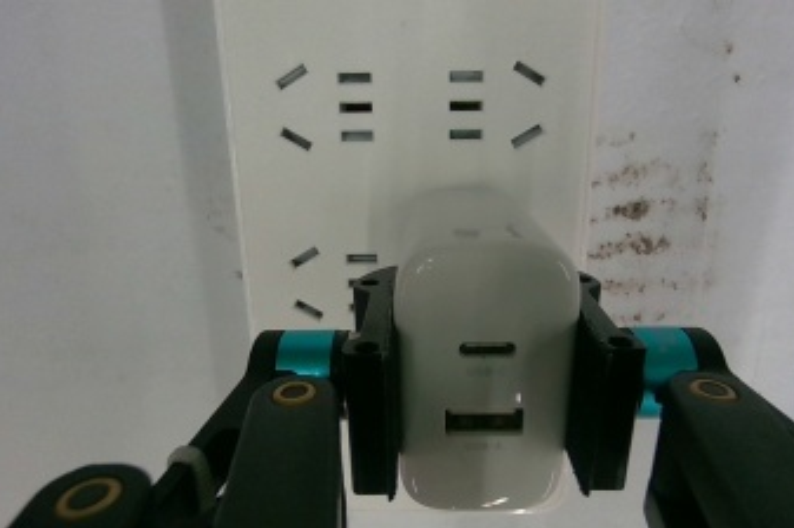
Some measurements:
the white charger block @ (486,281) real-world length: 6.9 cm
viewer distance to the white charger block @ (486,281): 8.2 cm
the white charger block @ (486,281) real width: 2.9 cm
